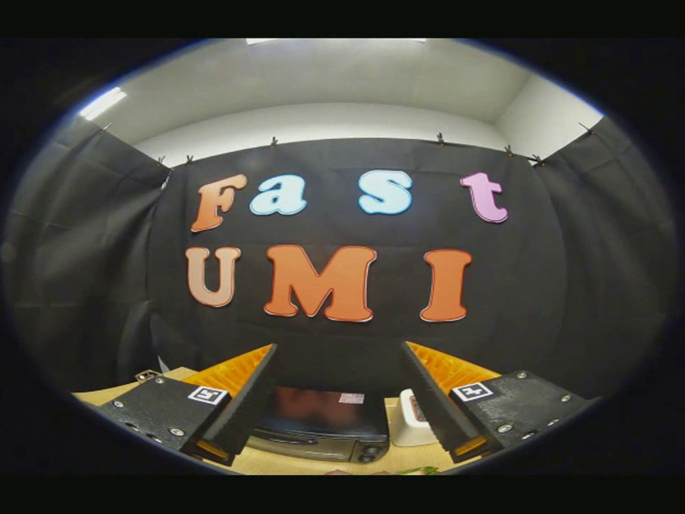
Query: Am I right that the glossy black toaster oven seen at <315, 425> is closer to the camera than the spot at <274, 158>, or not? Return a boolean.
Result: true
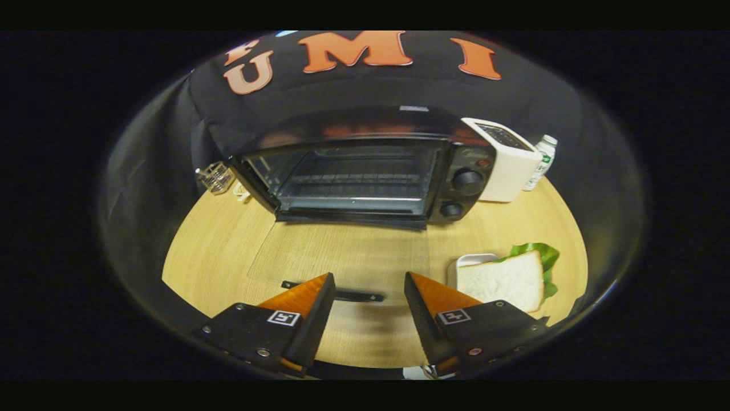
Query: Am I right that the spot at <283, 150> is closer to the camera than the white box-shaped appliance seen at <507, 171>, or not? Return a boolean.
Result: true
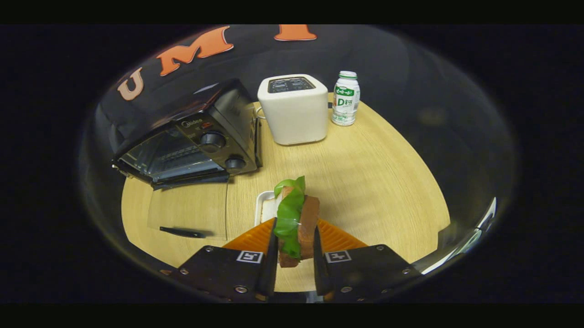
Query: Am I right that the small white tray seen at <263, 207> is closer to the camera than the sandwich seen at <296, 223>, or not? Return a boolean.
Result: false
